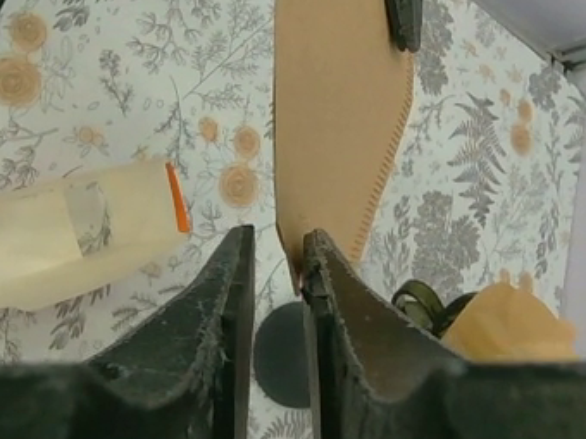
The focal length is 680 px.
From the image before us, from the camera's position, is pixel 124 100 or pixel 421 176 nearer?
pixel 124 100

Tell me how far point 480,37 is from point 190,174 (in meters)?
0.433

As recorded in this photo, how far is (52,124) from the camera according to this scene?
498 millimetres

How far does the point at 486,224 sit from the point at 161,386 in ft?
2.447

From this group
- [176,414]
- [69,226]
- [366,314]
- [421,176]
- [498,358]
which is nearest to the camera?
[176,414]

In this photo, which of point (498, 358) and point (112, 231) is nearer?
point (498, 358)

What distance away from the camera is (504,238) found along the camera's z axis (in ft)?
2.590

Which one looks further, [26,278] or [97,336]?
[97,336]

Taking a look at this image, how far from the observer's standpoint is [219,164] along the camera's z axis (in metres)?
0.579

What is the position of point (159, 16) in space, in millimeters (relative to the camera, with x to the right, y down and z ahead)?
(-113, -172, 557)

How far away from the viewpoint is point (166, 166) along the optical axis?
1.315ft

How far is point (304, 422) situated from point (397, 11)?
0.497 m

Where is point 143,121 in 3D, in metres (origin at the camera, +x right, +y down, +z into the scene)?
(-0.121, -0.080, 0.541)

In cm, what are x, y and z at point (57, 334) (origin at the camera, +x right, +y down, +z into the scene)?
(-16.9, 8.2, 49.0)

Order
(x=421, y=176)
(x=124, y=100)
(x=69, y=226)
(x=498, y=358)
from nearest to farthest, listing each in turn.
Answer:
(x=498, y=358), (x=69, y=226), (x=124, y=100), (x=421, y=176)

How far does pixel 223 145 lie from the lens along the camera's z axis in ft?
1.912

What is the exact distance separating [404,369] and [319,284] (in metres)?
0.036

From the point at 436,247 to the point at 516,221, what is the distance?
0.467ft

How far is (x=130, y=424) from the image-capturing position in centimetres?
4.4

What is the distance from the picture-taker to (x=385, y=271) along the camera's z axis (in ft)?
2.227

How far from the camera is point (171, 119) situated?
55.6cm

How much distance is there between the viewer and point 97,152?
0.517 m

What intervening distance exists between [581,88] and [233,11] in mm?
570
